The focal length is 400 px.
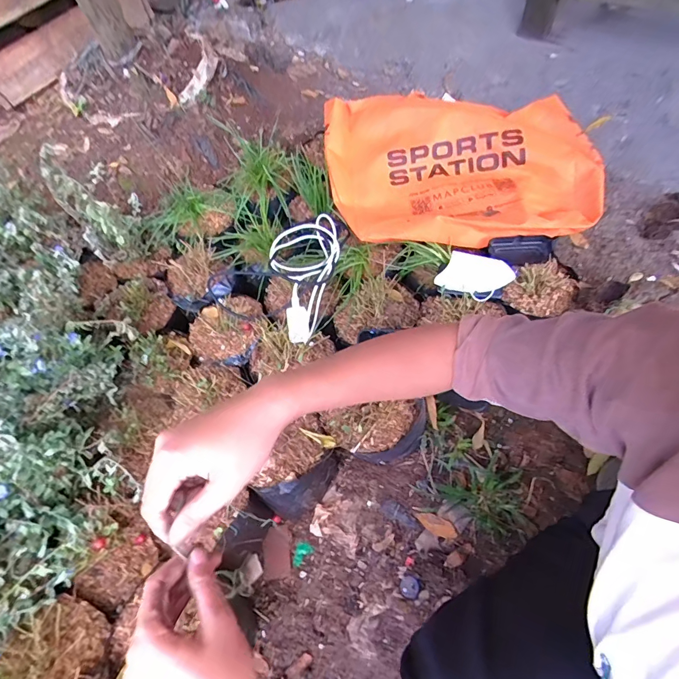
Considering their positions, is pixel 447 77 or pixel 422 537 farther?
pixel 447 77

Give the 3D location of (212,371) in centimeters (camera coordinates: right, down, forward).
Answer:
(-22.8, 5.8, 72.2)

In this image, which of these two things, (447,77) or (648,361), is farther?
(447,77)

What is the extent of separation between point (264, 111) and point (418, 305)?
0.866 m

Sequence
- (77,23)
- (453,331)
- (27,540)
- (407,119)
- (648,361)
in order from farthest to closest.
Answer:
(77,23) > (407,119) > (27,540) > (453,331) > (648,361)

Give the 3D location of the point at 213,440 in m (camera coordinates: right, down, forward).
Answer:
(-0.089, 0.071, 0.284)

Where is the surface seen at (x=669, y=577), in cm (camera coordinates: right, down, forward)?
(17.8, 12.8, 21.7)

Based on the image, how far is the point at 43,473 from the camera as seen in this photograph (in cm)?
56.3

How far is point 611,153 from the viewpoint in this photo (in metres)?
1.021

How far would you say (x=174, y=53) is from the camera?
1148 millimetres

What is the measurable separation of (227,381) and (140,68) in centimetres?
99.2

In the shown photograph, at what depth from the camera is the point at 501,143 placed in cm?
73.5

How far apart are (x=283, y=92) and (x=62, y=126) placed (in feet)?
2.144

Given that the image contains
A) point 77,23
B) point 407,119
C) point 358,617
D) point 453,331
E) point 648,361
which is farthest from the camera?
point 77,23

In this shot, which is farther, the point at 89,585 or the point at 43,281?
the point at 43,281

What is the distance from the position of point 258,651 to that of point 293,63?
1666 millimetres

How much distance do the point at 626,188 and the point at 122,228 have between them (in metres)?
1.162

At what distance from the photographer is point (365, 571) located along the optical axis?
66.7 cm

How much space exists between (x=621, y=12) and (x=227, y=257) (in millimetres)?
1341

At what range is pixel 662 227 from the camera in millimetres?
899

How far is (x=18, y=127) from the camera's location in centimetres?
113.8

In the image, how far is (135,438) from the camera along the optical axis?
2.127 ft

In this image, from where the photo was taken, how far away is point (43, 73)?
1.254m
